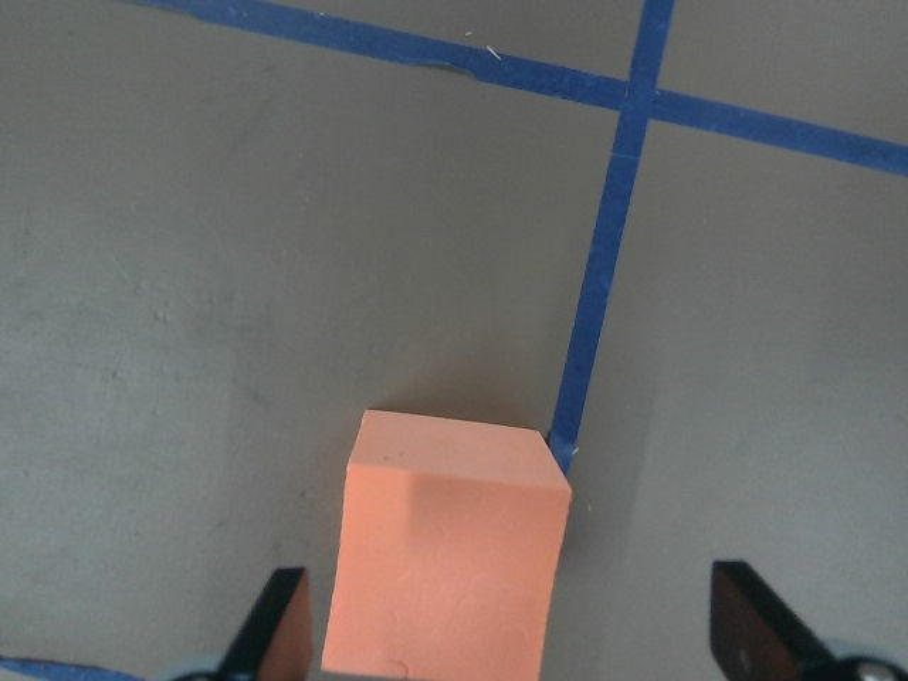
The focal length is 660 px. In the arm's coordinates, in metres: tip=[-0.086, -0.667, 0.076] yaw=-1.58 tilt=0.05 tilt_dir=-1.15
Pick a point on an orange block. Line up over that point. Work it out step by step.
Orange block: pixel (447, 546)
Going straight down, the gripper lands at: (499, 554)
Error right in the picture ≈ -0.013 m
Error up in the picture ≈ 0.003 m
Picture right, in the arm's axes = (cos(yaw), sin(yaw)) = (cos(-1.58), sin(-1.58)) = (-0.009, -1.000)
Picture up, in the arm's axes = (-sin(yaw), cos(yaw)) = (1.000, -0.009)
Move = error right × picture right + error up × picture up = -0.013 × (-0.009, -1.000) + 0.003 × (1.000, -0.009) = (0.003, 0.013) m
Target = tip + move = (-0.086, -0.667) + (0.003, 0.013) = (-0.083, -0.654) m
Distance to move = √(0.003² + 0.013²) = 0.013 m
Lined up before the move (within 0.02 m)? 0.013 < 0.02, so yes
